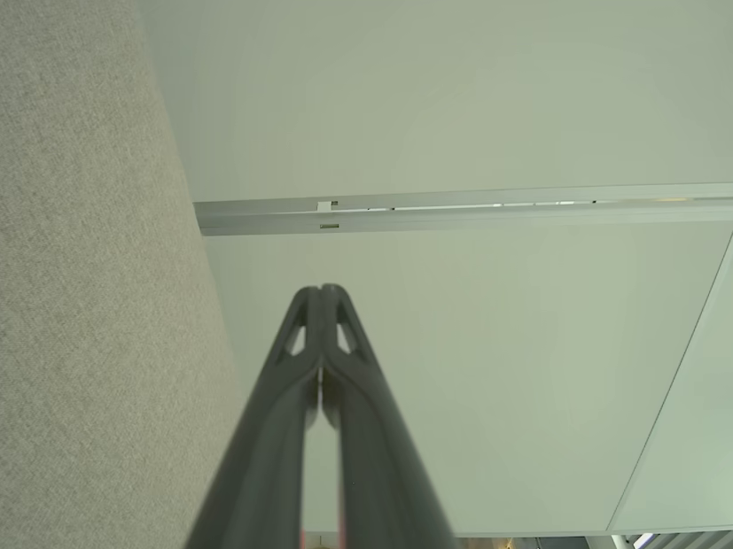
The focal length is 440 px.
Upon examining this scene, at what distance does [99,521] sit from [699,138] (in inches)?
32.74

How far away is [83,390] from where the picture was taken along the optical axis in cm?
21.2

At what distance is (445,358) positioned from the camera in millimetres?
906

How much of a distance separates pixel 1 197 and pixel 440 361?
834mm

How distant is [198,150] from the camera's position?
0.688 metres

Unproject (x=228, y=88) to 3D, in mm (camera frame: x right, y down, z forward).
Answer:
(-208, -285, 636)

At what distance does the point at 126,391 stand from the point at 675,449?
3.979 ft

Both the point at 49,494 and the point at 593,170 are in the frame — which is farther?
the point at 593,170

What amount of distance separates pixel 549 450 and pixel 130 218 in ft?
3.477

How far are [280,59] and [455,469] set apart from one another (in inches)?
37.49

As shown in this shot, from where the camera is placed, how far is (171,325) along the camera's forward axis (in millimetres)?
328

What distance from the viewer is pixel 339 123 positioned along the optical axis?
0.672m

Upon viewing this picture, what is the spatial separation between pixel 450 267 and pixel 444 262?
0.053ft

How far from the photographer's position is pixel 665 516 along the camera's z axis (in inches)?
46.26

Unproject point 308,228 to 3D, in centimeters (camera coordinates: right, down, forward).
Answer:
(-9.9, -8.0, 75.0)

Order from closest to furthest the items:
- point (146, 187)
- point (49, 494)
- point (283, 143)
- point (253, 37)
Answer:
point (49, 494) < point (146, 187) < point (253, 37) < point (283, 143)

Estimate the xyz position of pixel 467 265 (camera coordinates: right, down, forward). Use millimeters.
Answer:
(178, -17, 803)

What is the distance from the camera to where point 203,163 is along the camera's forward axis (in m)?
0.699

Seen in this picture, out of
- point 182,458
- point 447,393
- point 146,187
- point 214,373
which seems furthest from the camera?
point 447,393

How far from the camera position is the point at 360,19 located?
59.2cm

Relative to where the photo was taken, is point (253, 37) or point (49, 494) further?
point (253, 37)

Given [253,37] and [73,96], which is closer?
[73,96]

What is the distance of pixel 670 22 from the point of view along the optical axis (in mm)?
590
